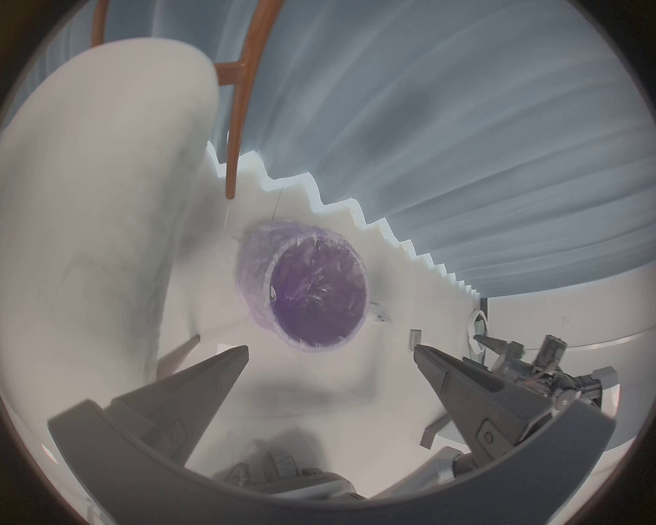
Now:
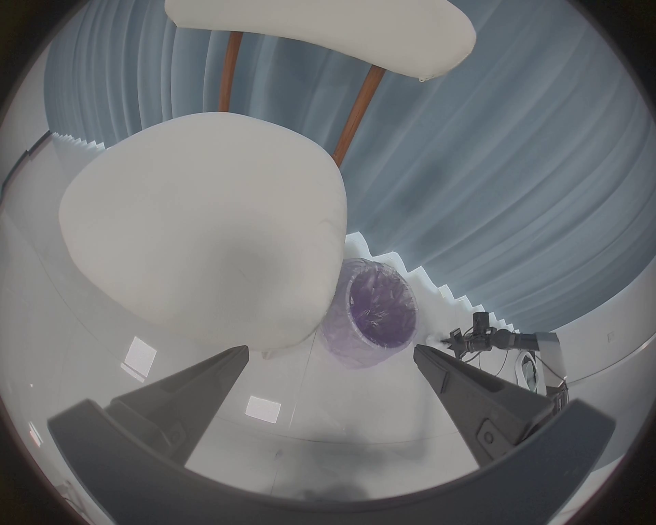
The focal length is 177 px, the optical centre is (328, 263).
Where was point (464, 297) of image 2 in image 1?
[427, 255]
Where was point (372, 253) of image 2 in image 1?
[324, 201]
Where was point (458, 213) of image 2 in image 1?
[440, 163]
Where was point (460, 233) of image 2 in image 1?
[437, 189]
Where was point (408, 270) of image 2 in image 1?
[368, 221]
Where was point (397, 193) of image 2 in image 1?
[361, 124]
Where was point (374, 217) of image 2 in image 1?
[327, 155]
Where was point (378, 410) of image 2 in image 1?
[327, 379]
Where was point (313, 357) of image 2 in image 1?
[250, 333]
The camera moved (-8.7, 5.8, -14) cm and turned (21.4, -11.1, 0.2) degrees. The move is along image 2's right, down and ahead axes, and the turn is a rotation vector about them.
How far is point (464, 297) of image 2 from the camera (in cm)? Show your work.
Same point in image 1: (427, 255)
Lens distortion: too large to triangulate
Depth by eye ≈ 92.2 cm
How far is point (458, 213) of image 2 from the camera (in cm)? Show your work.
Same point in image 1: (440, 163)
Lens distortion: too large to triangulate
Depth by eye ≈ 55.4 cm
